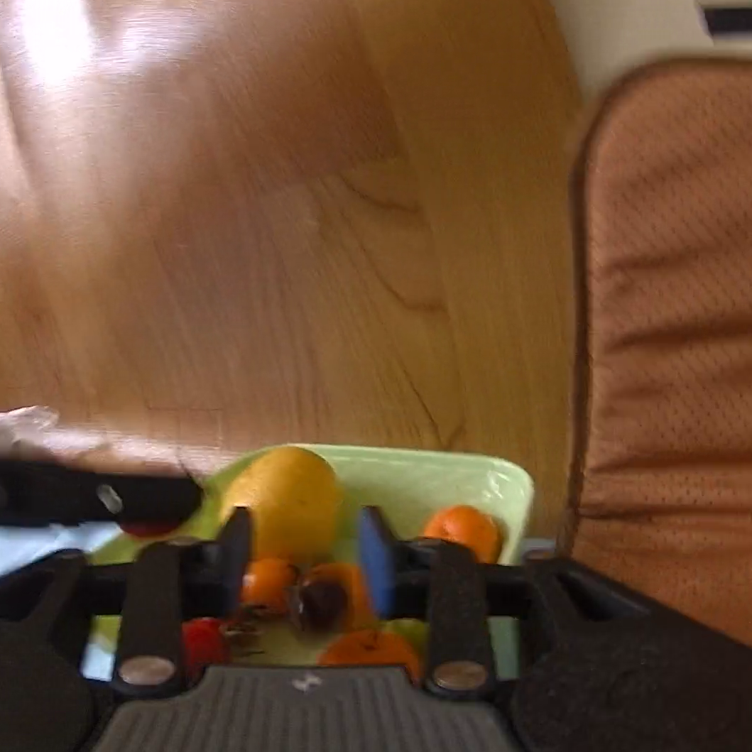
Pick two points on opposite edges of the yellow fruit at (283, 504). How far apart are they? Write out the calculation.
True span: about 6.1 cm
Edges: (223, 493), (338, 514)
Apparent span = sqrt((338 - 223)^2 + (514 - 493)^2) = 117 px
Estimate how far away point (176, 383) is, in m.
0.403
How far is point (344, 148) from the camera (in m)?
0.248
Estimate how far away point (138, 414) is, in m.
0.447
